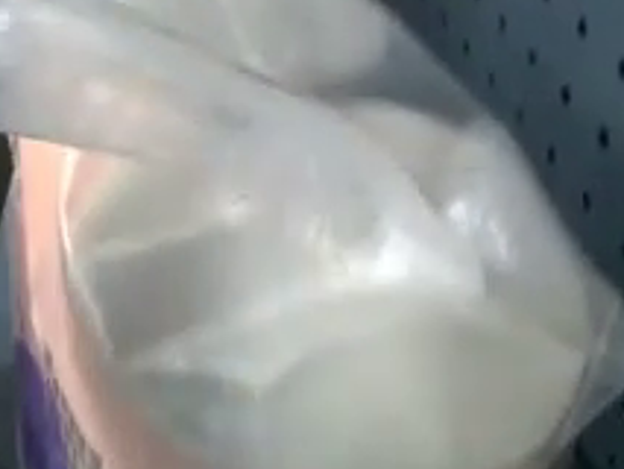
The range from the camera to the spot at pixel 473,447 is 11.7 cm.
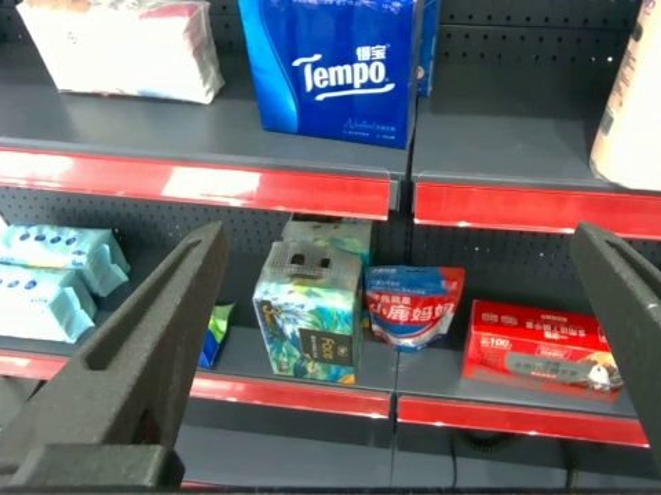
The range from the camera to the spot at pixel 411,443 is 99.4 cm.
